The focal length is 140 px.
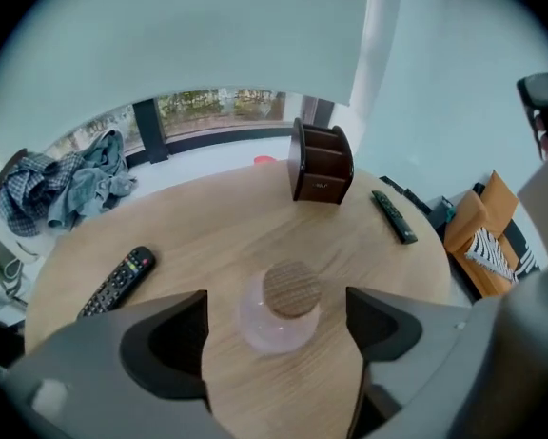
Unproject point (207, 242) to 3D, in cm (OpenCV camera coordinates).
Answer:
(-9.7, 3.3, 20.0)

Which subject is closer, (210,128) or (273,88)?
(273,88)

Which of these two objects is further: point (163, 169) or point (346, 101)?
point (346, 101)

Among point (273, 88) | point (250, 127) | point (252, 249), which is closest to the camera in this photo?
point (252, 249)

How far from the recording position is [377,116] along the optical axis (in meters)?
0.533

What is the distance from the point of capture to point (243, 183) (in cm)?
30.5

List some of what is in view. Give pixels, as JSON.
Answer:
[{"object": "container", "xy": [279, 309]}, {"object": "round cork lid", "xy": [291, 289]}]

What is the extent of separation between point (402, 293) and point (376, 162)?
0.775 metres

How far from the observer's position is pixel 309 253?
205mm

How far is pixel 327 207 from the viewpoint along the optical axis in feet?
0.914

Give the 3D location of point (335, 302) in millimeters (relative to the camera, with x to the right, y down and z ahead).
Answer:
(77, 106, 159)

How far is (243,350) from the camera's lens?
0.386ft

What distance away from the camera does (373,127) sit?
1.891 feet

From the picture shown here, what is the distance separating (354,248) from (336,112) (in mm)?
861

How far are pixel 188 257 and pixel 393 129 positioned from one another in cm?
92.8

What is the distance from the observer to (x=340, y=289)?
0.559 feet

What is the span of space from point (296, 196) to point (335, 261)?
0.454 ft

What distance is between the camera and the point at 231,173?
328mm
